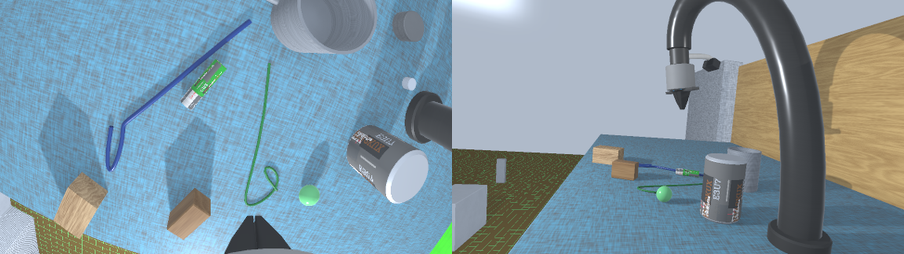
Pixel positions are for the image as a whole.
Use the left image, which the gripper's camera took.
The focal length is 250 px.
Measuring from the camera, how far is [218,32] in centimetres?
28.1

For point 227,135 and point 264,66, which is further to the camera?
point 227,135

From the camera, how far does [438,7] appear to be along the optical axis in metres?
0.275

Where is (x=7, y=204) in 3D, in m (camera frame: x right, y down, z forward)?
(-1.606, 0.548, 1.248)

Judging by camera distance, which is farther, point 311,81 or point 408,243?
point 408,243

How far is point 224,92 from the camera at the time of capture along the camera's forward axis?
30.3 cm

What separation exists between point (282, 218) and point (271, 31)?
0.278 metres

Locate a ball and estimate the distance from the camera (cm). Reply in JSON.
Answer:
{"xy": [309, 194], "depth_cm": 32.3}

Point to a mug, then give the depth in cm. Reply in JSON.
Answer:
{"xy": [324, 11], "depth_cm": 27.4}

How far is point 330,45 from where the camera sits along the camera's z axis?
0.258 m

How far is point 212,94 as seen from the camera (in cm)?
30.3

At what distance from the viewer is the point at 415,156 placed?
0.225m

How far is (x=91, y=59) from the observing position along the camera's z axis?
27.8 centimetres

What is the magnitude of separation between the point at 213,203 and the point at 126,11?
28.7 cm

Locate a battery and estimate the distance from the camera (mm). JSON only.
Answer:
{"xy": [203, 85], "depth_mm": 280}

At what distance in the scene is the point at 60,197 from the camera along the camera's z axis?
33.3cm

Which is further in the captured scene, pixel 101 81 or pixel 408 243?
pixel 408 243

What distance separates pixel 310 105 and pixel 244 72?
0.098 meters

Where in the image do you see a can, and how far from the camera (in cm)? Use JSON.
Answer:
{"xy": [388, 163], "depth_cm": 24.1}

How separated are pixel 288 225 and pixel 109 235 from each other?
0.989 feet

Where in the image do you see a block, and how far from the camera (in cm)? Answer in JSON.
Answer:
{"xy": [189, 214], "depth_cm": 30.3}

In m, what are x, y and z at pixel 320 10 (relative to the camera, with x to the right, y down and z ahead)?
(0.118, -0.149, 0.274)
